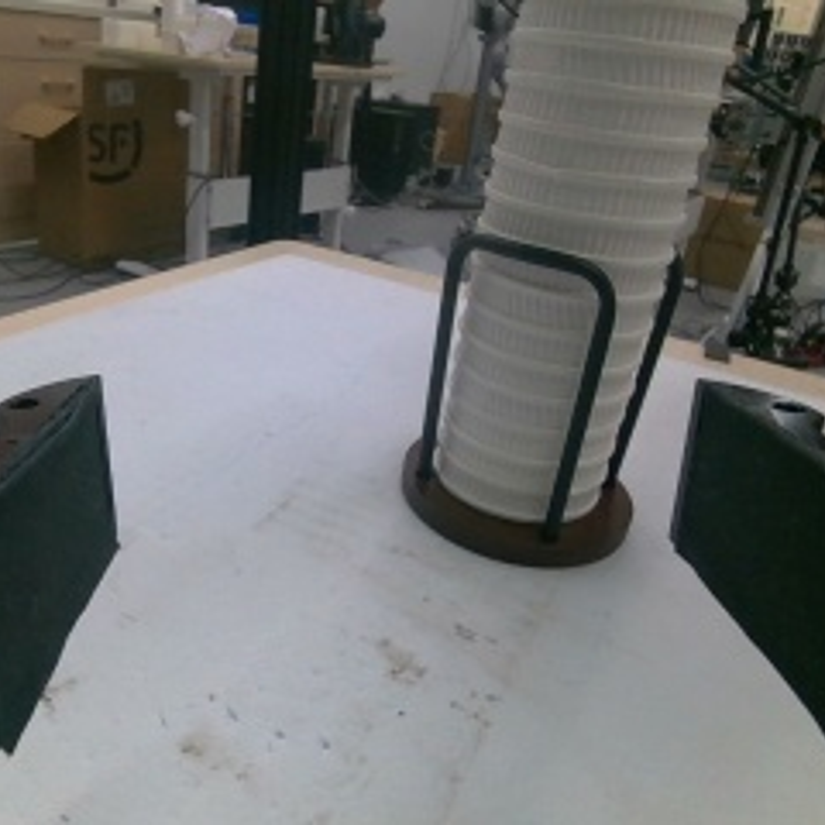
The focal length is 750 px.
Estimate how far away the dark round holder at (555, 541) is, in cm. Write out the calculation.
Actual size ≈ 12.6 cm
Edge pixels: (503, 557), (569, 255)
Size in pixels = √((569 - 503)² + (557 - 255)²) = 309 px
Distance = focal length · actual size / size in pixels = 750 · 12.6 / 309 = 30.6 cm
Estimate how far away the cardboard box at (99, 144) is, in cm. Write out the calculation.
Actual size ≈ 61.4 cm
Edge pixels: (99, 70), (99, 262)
Size in pixels = 262 - 70 = 192 px
Distance = focal length · actual size / size in pixels = 750 · 61.4 / 192 = 239.8 cm
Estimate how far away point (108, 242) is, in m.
2.585
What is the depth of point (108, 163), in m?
2.471
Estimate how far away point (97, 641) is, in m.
0.253
